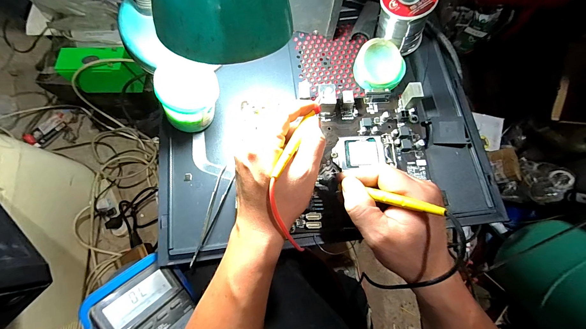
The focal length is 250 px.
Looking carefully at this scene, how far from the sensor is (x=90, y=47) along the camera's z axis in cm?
61.9

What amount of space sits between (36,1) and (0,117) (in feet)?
1.704

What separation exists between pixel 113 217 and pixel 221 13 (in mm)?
739

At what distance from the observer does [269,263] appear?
0.721 feet

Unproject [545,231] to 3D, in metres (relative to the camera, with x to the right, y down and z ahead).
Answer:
(0.507, 0.134, 0.510)

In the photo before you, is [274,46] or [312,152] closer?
[274,46]

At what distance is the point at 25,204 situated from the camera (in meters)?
0.543

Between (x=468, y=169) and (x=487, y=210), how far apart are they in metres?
0.050

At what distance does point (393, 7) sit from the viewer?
0.291m

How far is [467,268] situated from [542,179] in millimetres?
254

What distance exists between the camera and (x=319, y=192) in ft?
0.959

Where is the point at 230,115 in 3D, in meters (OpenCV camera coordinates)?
(-0.080, -0.064, 0.328)

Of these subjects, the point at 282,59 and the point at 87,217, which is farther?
the point at 87,217

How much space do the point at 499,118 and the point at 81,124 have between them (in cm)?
122.2

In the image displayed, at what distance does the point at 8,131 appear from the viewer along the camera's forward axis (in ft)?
2.624

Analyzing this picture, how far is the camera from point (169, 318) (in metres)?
0.282

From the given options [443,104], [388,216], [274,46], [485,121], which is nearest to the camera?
[274,46]

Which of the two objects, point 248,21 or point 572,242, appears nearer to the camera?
point 248,21

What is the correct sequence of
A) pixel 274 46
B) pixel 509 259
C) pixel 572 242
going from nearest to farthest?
pixel 274 46, pixel 572 242, pixel 509 259

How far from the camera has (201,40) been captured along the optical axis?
0.168m

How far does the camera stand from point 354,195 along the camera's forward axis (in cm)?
22.7

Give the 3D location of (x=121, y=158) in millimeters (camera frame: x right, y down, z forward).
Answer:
(-529, -19, 787)

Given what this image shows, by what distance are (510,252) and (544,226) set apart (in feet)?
0.266
